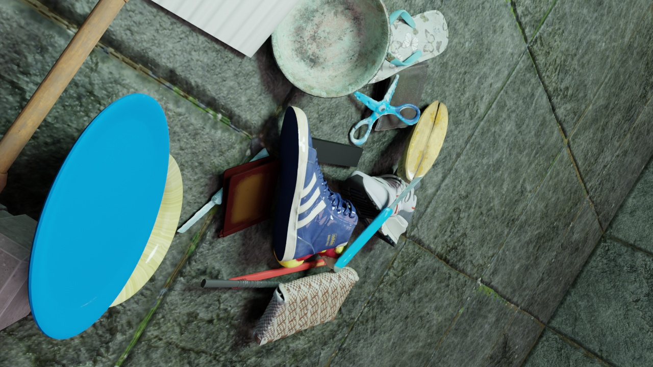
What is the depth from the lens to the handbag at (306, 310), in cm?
81.0
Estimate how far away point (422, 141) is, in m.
0.812
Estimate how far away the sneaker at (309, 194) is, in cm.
68.5
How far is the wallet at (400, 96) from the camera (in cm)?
79.9
